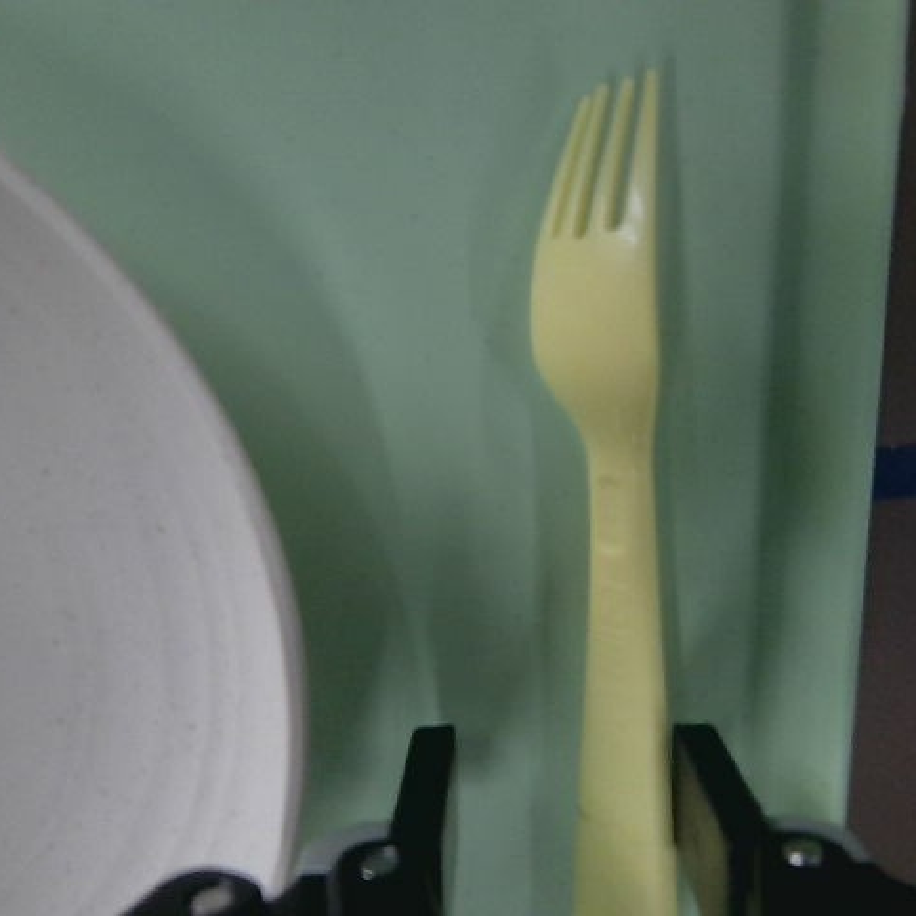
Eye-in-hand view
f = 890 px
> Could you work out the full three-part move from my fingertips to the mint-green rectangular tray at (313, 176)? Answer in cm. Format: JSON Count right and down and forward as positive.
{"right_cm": -4.2, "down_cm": -10.5, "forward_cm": -0.7}
